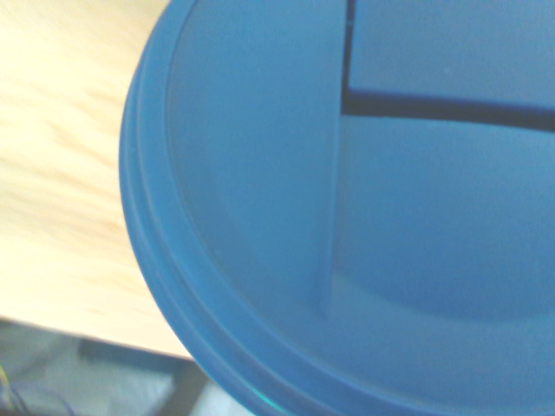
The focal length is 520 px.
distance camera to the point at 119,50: 13.8 inches
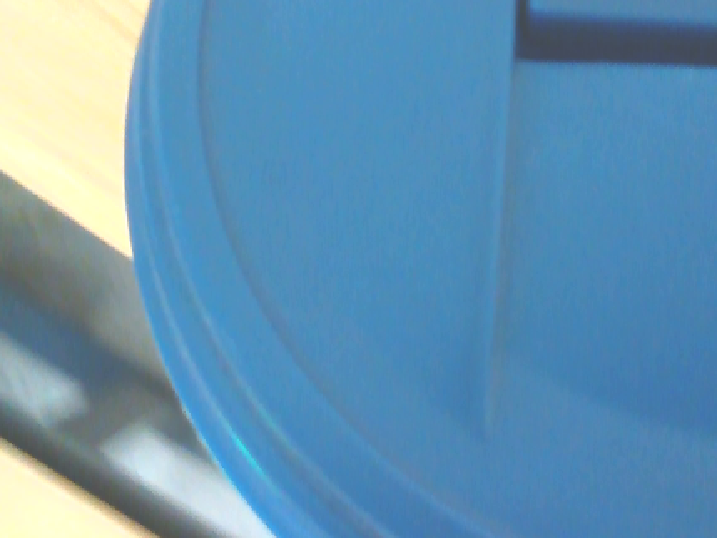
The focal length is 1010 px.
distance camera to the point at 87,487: 19.5 inches
